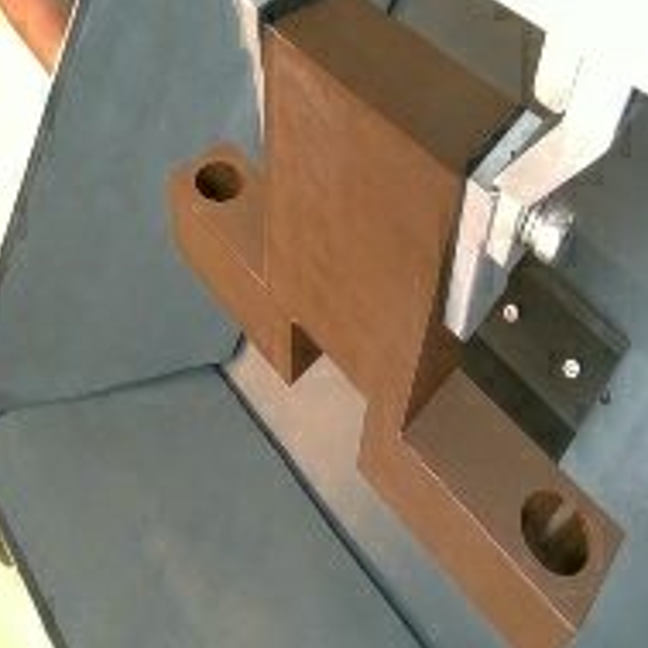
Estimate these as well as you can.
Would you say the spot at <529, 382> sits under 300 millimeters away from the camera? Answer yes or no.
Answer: no
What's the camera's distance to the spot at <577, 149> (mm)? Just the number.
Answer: 92
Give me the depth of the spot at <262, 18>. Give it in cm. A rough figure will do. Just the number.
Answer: 13
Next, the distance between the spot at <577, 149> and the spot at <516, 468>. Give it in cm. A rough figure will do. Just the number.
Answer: 8
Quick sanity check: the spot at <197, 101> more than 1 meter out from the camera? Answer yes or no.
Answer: no
